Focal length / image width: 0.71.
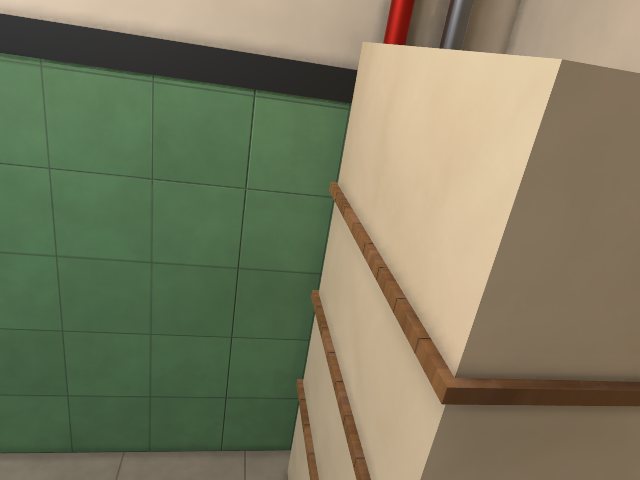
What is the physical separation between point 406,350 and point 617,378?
12.61 inches

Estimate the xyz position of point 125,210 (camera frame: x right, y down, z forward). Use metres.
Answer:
(-0.636, -0.096, 1.494)

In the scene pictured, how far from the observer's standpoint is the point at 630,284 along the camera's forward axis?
24.31 inches

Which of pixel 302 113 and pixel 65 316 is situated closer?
pixel 302 113

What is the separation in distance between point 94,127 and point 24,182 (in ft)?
0.94

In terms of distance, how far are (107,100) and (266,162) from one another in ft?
1.65

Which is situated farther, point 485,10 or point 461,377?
point 485,10

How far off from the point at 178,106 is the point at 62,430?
1377 mm

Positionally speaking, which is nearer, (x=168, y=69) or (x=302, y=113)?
(x=168, y=69)

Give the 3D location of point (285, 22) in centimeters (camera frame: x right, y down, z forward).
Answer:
(-10.4, -65.4, 137.3)

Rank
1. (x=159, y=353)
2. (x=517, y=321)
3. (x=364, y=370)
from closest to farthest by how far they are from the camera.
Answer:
(x=517, y=321)
(x=364, y=370)
(x=159, y=353)

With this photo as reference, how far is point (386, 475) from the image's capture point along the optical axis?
2.814 ft

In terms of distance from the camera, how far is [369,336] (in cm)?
102.1

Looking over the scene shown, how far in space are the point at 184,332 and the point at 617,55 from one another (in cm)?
157.1

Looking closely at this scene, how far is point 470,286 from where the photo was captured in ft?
2.03

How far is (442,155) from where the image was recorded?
2.408ft

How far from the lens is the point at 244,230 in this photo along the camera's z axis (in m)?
1.58

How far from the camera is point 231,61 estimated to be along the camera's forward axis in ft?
4.43

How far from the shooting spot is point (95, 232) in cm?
150.9

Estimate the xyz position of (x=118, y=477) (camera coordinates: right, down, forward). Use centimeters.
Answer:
(-79.6, 93.8, 180.5)

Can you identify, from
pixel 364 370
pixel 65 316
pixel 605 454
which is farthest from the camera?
pixel 65 316

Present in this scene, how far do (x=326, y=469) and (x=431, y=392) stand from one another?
0.74 metres

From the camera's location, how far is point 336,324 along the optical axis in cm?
132.2
